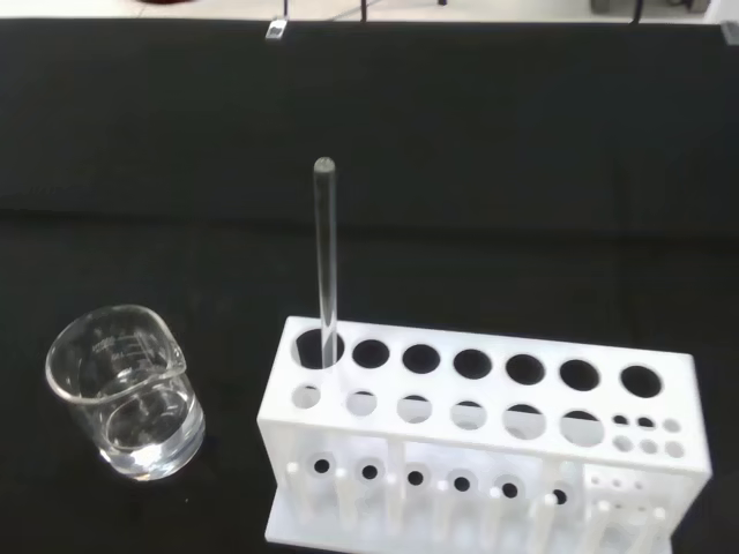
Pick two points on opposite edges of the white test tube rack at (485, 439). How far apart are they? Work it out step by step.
Physical size ≈ 22.6 cm
Opposite edges: (259, 427), (710, 473)
Size in the image = √((710 − 259)² + (473 − 427)²) = 453 px
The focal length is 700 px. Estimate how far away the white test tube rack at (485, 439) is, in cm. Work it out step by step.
Distance from the camera = focal length × physical size ÷ size in the image = 700 × 22.6 ÷ 453 = 34.9 cm
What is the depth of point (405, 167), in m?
0.637
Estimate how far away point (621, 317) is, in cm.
51.5
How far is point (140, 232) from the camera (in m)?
0.597
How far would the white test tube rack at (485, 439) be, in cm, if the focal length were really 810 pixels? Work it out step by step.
Distance from the camera = focal length × physical size ÷ size in the image = 810 × 22.6 ÷ 453 = 40.4 cm
